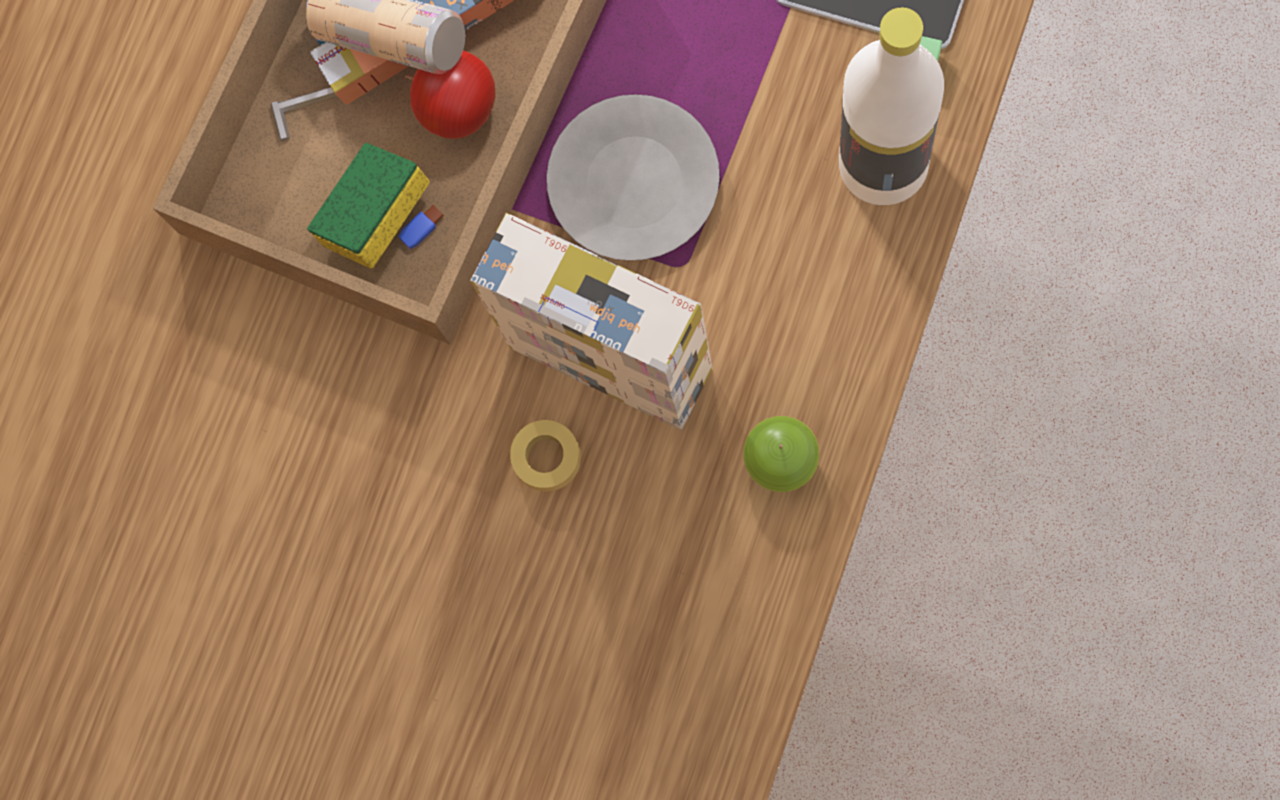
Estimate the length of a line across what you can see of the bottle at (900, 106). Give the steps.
Physical size ≈ 7.2 cm
Opposite edges: (843, 103), (939, 109)
Size in the image = √((939 − 843)² + (109 − 103)²) = 96 px
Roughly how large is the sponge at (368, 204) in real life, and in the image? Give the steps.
Physical size ≈ 9.7 cm
Opposite edges: (336, 252), (400, 157)
Size in the image = √((400 − 336)² + (252 − 157)²) = 115 px
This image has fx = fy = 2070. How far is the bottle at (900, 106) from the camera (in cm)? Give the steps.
Distance from the camera = focal length × physical size / size in the image = 2070 × 7.2 / 96 = 155.2 cm
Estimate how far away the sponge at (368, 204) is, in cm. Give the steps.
Distance from the camera = focal length × physical size / size in the image = 2070 × 9.7 / 115 = 174.6 cm
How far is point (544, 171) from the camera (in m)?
1.776
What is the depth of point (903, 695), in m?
2.399
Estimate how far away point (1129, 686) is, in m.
2.382
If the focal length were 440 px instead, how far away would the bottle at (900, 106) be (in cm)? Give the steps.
Distance from the camera = focal length × physical size / size in the image = 440 × 7.2 / 96 = 33.0 cm
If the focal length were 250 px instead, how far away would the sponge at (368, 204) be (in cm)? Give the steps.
Distance from the camera = focal length × physical size / size in the image = 250 × 9.7 / 115 = 21.1 cm
